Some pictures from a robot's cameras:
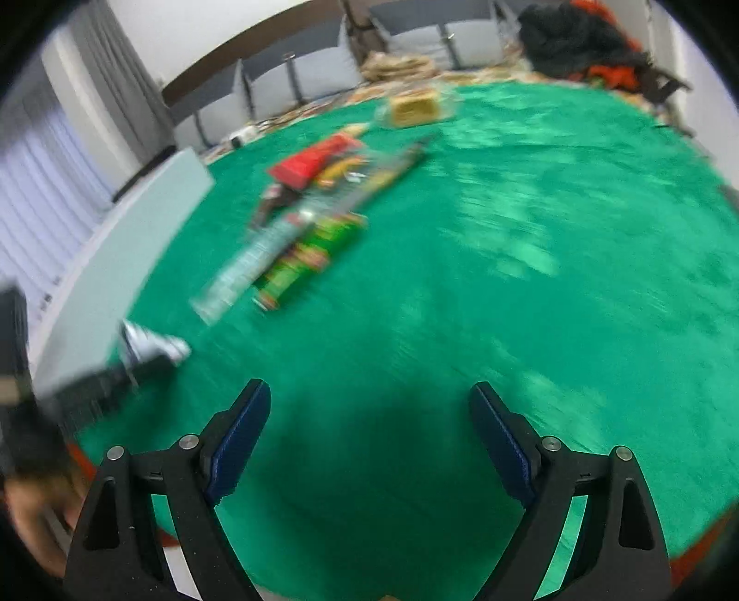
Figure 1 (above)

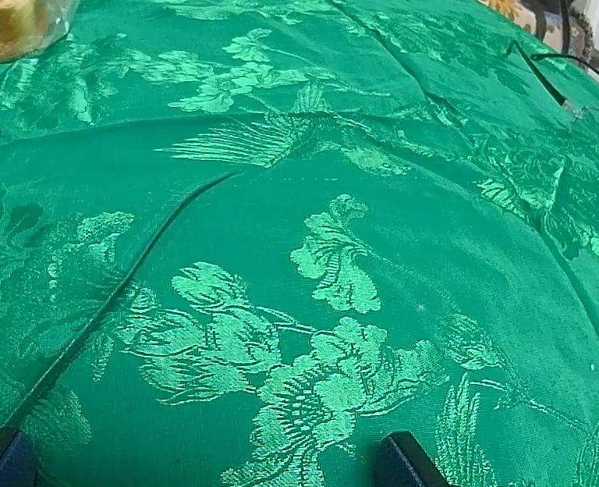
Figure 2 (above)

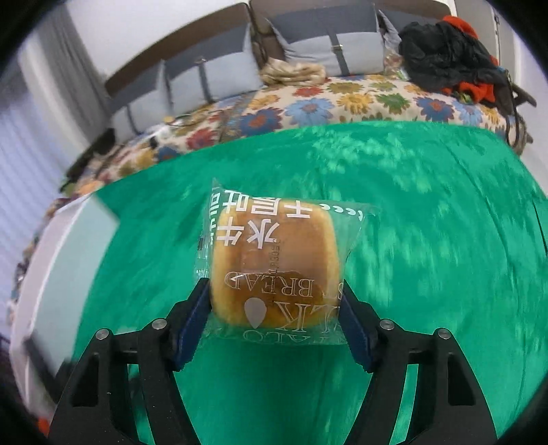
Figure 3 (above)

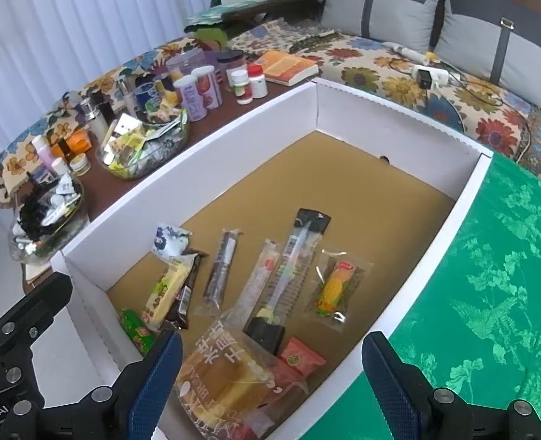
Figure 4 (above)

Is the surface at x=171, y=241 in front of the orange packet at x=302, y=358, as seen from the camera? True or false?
False.
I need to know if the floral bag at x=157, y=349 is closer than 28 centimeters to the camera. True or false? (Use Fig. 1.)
True.
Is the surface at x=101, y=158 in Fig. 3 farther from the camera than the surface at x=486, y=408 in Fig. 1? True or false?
True.
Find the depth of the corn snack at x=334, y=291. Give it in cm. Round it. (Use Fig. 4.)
30 centimeters.
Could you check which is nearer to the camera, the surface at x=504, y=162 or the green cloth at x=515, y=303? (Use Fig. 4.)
The green cloth at x=515, y=303.
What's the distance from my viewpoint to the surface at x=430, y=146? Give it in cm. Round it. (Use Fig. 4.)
37 centimeters.
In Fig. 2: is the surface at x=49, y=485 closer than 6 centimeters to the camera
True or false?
False.
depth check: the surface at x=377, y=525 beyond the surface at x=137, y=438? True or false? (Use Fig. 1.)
False.
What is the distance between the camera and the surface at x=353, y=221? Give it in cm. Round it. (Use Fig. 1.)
21 centimeters.
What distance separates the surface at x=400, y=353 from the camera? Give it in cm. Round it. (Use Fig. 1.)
15 centimeters.
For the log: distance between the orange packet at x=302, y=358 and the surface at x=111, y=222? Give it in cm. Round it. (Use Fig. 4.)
26 centimeters.
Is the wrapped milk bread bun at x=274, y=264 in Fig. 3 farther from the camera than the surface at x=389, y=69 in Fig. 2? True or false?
False.
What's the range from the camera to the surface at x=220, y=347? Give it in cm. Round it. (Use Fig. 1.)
20 centimeters.
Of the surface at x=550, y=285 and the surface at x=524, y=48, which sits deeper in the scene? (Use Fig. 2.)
The surface at x=524, y=48.
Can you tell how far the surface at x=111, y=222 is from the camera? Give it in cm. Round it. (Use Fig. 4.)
32 centimeters.
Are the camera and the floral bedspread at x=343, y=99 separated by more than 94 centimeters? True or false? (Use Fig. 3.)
False.
